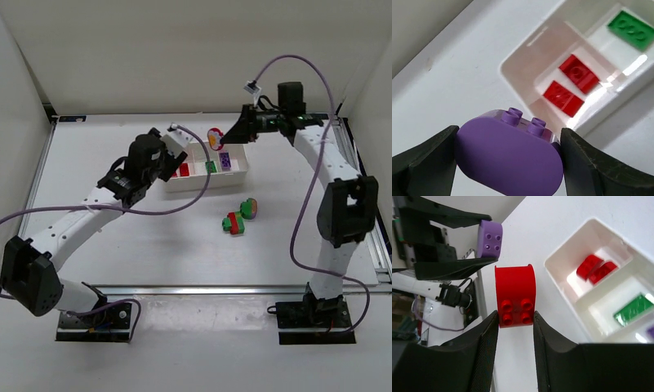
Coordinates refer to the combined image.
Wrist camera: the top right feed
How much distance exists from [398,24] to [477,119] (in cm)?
47.9

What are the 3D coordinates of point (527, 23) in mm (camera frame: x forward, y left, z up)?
(449, -8, 138)

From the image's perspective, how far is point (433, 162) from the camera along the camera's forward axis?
3.99 inches

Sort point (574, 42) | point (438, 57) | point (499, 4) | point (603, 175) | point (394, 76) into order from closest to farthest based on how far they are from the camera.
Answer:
point (603, 175)
point (574, 42)
point (499, 4)
point (438, 57)
point (394, 76)

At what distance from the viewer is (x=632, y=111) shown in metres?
0.335

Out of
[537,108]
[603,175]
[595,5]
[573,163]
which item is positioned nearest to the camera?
[603,175]

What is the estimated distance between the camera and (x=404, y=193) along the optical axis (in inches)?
3.01

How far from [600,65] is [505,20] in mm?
216

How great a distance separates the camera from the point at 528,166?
0.126 meters

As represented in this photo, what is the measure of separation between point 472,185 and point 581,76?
268 mm

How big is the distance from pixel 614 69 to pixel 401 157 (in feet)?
1.037

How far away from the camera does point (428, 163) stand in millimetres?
97

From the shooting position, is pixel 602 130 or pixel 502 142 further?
pixel 602 130

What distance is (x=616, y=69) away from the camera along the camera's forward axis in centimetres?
34.3

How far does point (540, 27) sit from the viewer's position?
32.7 cm

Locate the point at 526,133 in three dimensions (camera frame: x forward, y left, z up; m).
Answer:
(0.125, -0.002, -0.019)

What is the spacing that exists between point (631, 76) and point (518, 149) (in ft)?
0.602

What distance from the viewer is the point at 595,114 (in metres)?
0.274

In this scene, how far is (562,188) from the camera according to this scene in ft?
1.155

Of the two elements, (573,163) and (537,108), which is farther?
(537,108)

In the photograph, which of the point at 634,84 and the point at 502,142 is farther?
the point at 634,84

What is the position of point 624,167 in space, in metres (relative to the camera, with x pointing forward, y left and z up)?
(0.084, -0.036, -0.025)

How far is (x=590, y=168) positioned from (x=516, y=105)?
337 mm
